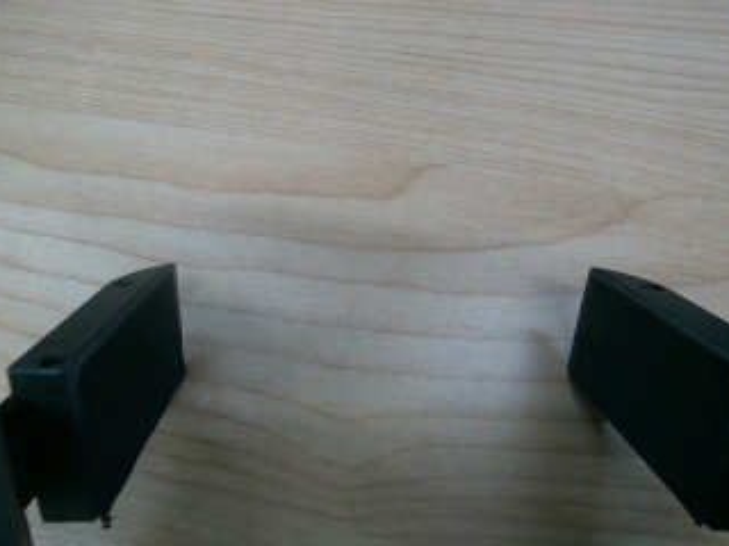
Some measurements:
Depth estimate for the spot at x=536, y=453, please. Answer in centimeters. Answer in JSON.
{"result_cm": 13.1}
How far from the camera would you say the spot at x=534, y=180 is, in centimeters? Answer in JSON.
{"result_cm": 16.6}
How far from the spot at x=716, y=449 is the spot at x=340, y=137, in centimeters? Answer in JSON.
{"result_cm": 13.2}
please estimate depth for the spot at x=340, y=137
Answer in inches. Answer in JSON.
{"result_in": 6.6}
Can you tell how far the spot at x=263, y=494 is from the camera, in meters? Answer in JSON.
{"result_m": 0.122}
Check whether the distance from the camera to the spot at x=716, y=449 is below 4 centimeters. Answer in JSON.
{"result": false}
